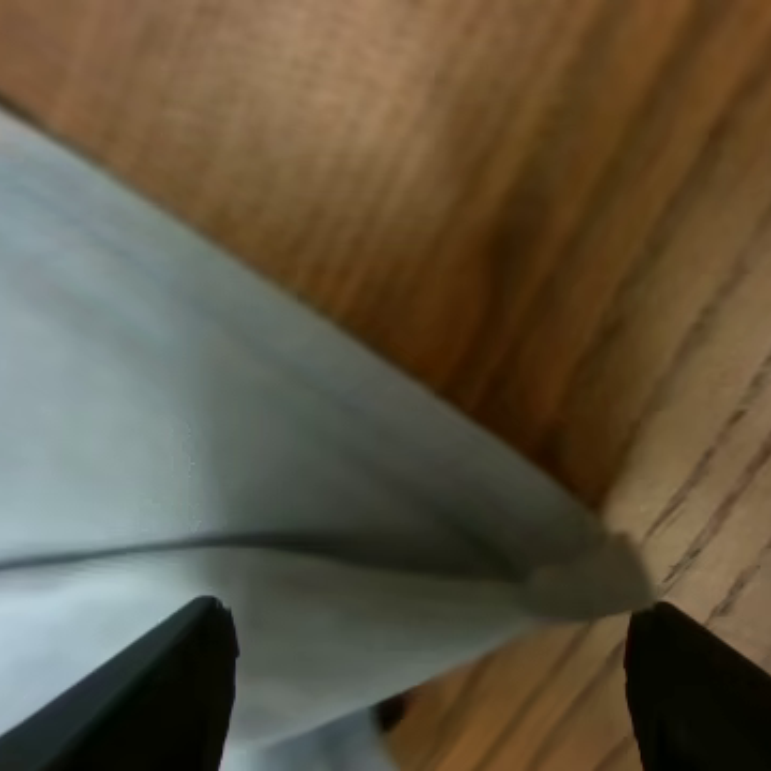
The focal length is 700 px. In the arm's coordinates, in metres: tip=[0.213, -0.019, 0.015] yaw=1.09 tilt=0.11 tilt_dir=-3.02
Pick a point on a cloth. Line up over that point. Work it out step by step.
Cloth: at (76, 437)
Spot straight below the gripper: (436, 550)
Offset right in the picture ≈ -0.058 m
Offset up in the picture ≈ 0.019 m
Picture right, in the arm's axes = (cos(yaw), sin(yaw)) = (cos(1.09), sin(1.09)) = (0.462, 0.887)
Picture up, in the arm's axes = (-sin(yaw), cos(yaw)) = (-0.887, 0.462)
Move = offset right × picture right + offset up × picture up = -0.058 × (0.462, 0.887) + 0.019 × (-0.887, 0.462) = (-0.044, -0.043) m
Goal = tip + move = (0.213, -0.019) + (-0.044, -0.043) = (0.169, -0.062) m
Length of the move = √((-0.044)² + (-0.043)²) = 0.062 m
Lined up to begin with (within 0.02 m)? 0.062 ≥ 0.02, so no
